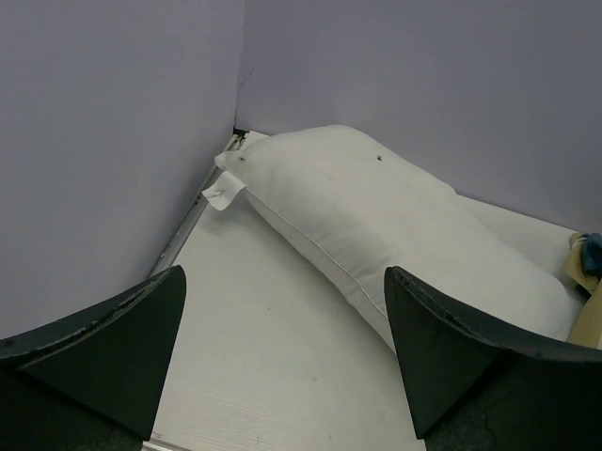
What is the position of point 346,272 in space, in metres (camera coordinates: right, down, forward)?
(0.075, 0.061, 0.557)

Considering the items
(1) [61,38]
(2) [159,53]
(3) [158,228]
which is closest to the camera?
(1) [61,38]

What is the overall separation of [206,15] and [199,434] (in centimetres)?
61.7

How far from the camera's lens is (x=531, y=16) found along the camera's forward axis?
24.74 inches

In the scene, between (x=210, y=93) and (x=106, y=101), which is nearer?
(x=106, y=101)

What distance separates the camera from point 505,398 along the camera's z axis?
0.063 metres

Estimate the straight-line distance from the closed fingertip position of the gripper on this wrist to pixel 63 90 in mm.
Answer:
318

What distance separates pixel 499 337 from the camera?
7.7cm

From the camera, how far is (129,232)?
22.02 inches

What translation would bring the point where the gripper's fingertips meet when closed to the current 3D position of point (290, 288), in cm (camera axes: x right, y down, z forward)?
(-0.6, 8.2, 50.5)

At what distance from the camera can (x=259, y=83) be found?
850mm

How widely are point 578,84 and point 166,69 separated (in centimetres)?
73.5

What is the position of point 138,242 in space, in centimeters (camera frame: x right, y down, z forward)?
(-25.6, 1.7, 60.2)

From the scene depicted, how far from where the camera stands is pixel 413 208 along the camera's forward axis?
57.7cm

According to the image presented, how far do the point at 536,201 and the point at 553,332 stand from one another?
1.618 feet

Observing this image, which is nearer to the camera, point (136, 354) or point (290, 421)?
point (136, 354)

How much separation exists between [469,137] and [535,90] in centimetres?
14.9

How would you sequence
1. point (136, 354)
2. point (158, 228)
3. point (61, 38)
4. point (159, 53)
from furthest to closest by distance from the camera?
point (158, 228) > point (159, 53) > point (61, 38) > point (136, 354)

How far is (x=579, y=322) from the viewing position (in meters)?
0.701

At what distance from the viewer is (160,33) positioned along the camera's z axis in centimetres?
46.7

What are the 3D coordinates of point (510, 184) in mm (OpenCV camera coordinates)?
(510, -114, 876)

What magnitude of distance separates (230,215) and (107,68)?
0.386 m

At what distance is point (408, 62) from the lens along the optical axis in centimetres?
73.5

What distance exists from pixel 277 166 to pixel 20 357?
590 mm

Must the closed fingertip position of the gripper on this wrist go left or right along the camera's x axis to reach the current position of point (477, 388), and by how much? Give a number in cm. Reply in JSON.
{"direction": "right", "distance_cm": 4.1}

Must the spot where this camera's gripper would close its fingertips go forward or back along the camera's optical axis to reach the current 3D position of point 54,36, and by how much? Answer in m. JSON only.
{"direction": "forward", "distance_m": 0.159}

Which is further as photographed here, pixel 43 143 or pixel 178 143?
pixel 178 143
